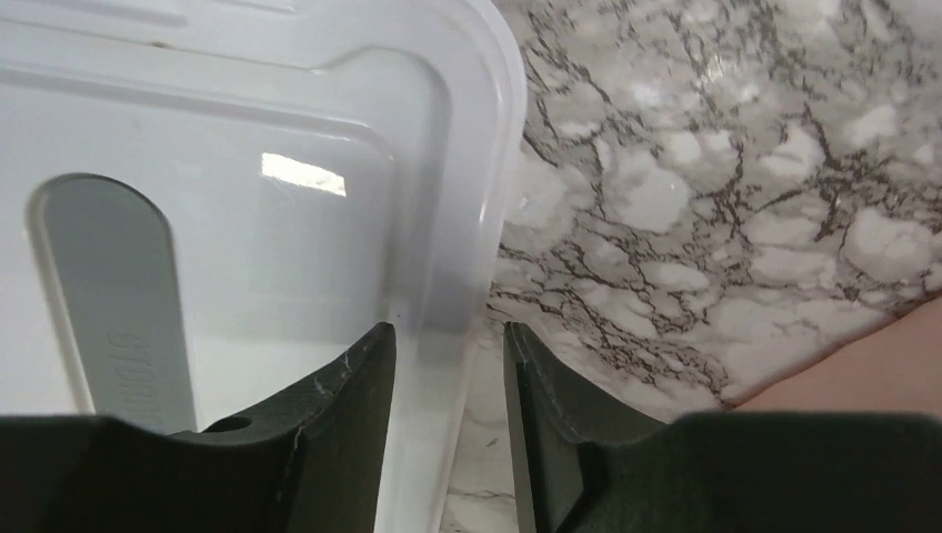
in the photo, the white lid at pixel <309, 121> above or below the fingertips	above
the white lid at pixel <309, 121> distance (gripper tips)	74 mm
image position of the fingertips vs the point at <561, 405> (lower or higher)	higher
